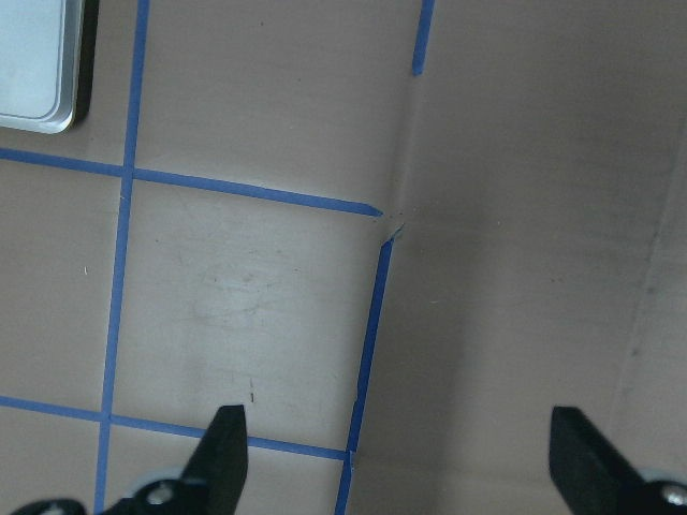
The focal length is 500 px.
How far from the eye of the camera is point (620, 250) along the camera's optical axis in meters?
0.453

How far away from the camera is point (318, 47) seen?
1.390 ft

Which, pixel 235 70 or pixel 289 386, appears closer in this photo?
pixel 235 70

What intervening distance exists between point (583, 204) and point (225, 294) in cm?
33.2

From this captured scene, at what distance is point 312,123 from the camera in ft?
1.426

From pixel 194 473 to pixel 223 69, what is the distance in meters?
0.388

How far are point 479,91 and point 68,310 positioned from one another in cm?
42.1

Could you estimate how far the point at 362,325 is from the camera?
0.466m

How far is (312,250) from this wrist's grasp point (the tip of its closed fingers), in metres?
0.302

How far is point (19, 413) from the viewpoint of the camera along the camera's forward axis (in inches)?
19.13

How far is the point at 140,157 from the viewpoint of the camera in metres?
0.440

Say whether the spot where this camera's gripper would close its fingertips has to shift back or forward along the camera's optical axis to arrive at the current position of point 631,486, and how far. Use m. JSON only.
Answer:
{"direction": "back", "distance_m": 0.055}

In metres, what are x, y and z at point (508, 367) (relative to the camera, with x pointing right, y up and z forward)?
(0.146, -0.105, 0.471)

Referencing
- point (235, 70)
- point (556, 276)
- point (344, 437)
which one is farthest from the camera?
point (344, 437)

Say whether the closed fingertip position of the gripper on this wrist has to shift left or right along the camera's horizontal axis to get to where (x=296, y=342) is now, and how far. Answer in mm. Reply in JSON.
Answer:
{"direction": "left", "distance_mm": 63}

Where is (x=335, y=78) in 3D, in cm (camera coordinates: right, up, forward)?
(-1.4, 15.1, 42.8)

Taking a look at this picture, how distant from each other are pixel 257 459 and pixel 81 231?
27.1cm

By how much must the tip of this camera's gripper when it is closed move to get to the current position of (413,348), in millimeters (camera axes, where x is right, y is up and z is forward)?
(46, -47, 310)

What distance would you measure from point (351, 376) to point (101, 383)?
240mm

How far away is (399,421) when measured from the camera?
0.481 metres

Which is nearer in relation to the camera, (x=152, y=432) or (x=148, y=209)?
(x=148, y=209)

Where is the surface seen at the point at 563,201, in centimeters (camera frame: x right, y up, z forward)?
(18.6, 4.9, 44.4)

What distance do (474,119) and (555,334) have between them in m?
0.210

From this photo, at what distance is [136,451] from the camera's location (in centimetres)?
49.2

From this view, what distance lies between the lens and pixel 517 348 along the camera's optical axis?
468 mm

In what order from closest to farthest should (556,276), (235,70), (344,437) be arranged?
(235,70), (556,276), (344,437)

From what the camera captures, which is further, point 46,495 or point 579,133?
point 46,495
